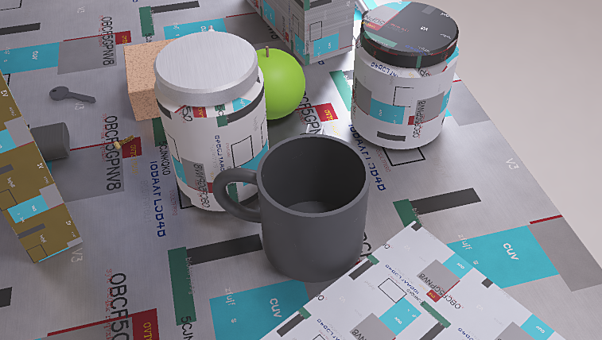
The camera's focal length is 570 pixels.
- Looking from the camera, how much further away is the point at (30,0) than the jar at (211,113)?
- around 30.9 centimetres
- What distance separates the key at (66,94) from the camera?
- around 55.5 centimetres
- What's the 3D distance the key at (66,94) to the point at (281,125)?
- around 21.6 centimetres
- Does the mug at (306,188) appear deeper in the image than the point at (312,1)?
- no
